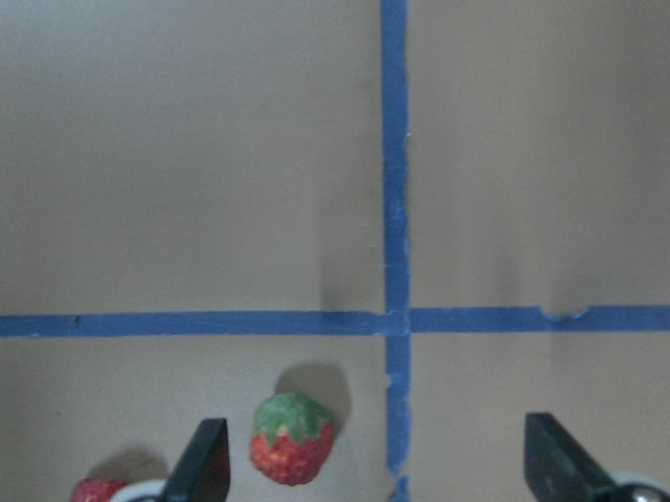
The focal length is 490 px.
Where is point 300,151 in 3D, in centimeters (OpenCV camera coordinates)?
(-1.4, -4.0, 19.0)

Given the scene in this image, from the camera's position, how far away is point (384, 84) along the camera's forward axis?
18.4 cm

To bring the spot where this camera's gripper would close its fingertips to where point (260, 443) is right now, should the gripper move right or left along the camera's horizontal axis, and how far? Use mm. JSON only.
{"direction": "left", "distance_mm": 40}

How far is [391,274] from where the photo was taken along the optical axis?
19.0cm

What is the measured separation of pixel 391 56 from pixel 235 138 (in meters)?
0.068

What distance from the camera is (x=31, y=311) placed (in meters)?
0.212

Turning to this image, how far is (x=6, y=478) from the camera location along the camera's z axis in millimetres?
222

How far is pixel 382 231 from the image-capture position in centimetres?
18.9

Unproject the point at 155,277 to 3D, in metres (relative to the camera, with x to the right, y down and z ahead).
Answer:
(-0.075, 0.011, 0.203)

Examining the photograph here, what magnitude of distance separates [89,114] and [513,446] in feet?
0.712

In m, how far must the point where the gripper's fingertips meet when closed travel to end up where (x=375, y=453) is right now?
0.045

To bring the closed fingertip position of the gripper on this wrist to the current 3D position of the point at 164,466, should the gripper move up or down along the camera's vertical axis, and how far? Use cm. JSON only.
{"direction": "down", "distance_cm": 3.5}

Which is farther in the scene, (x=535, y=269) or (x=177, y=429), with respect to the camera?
(x=177, y=429)

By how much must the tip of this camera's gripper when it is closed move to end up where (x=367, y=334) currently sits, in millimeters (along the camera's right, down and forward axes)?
(0, -25, 33)

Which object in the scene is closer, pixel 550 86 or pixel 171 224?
pixel 550 86

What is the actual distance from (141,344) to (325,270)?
8.5cm

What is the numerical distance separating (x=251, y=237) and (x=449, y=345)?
0.292 feet

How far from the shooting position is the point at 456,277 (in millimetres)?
187

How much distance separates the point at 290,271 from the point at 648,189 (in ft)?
0.447

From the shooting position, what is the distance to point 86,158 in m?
0.202

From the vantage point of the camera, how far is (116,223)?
203mm

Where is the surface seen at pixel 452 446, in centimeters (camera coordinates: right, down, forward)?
(4.6, 7.7, 19.4)

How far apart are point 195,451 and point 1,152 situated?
0.164 metres

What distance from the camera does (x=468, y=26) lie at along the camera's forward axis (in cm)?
17.8

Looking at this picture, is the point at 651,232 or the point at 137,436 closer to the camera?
the point at 651,232
